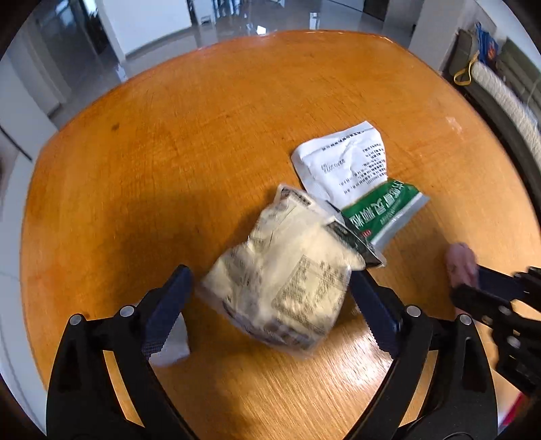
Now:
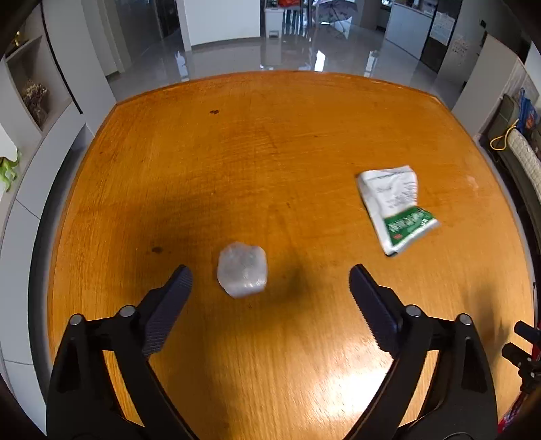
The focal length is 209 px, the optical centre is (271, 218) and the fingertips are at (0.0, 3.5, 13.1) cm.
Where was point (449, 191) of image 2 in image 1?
[429, 142]
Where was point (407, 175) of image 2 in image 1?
[368, 135]
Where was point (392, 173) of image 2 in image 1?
[343, 138]
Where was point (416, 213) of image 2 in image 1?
[390, 194]
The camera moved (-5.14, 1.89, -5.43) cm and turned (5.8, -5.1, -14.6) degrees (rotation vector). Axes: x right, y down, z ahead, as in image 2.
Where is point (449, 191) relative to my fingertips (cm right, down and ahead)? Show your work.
Match in image 1: (429, 142)
Lens distortion: too large to triangulate
Depth: about 20.4 cm
Right of the camera: about 24.1 cm
Down from the camera: about -3.7 cm
From the fingertips = (right, down, depth) - fingertips = (24.1, -3.7, 20.4) - (0.0, 3.5, 13.1) = (24.1, -7.2, 7.3) cm
Is that point where the fingertips would close? no
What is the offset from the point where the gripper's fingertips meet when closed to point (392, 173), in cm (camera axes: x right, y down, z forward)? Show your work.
Match in image 1: (343, 138)
Lens distortion: too large to triangulate
Depth: about 18.7 cm
Right of the camera: about 12.5 cm
Down from the camera: about -4.6 cm
From the fingertips = (right, down, depth) - fingertips = (12.5, -4.6, 18.7) - (0.0, 3.5, 13.1) = (12.5, -8.1, 5.6) cm
Is that point where the fingertips would close? no
